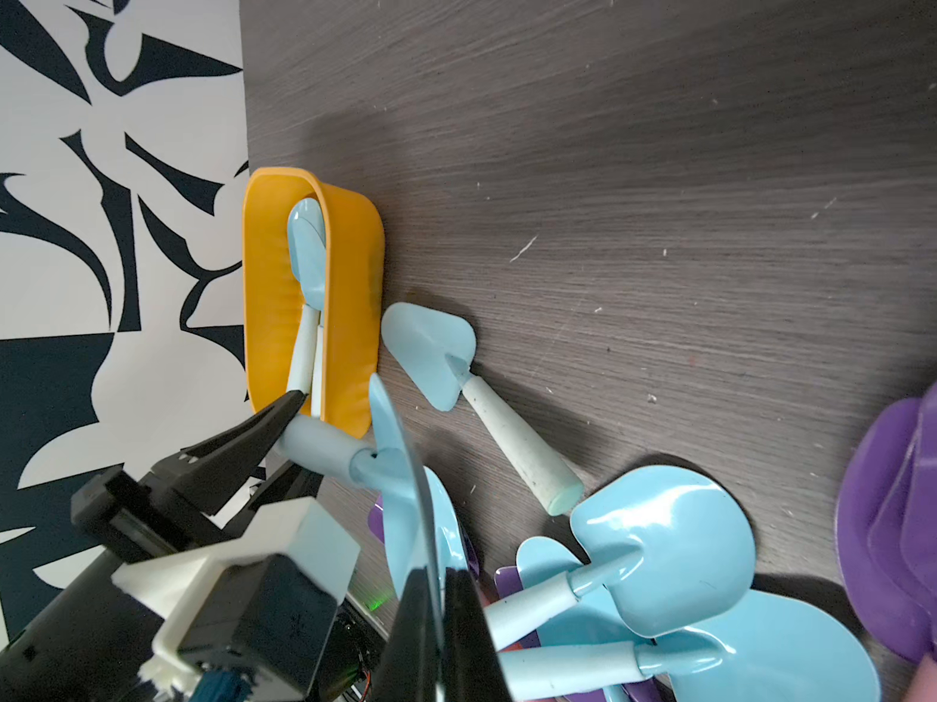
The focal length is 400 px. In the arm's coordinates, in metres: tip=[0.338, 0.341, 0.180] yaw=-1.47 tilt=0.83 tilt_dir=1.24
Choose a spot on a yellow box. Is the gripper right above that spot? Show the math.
Yellow box: at (277, 187)
Spot straight below the gripper: (673, 431)
Gap right in the picture ~ -0.323 m
Gap up in the picture ~ 0.155 m
Picture right, in the arm's axes = (cos(yaw), sin(yaw)) = (cos(-1.47), sin(-1.47)) = (0.101, -0.995)
Picture up, in the arm's axes = (-sin(yaw), cos(yaw)) = (0.995, 0.101)
Move = gap right * picture right + gap up * picture up = -0.323 * (0.101, -0.995) + 0.155 * (0.995, 0.101) = (0.122, 0.337) m
New position = tip + move = (0.338, 0.341) + (0.122, 0.337) = (0.460, 0.678) m
Distance to move = sqrt(0.122**2 + 0.337**2) = 0.358 m
Lined up (within 0.02 m)? 0.358 >= 0.02, so no
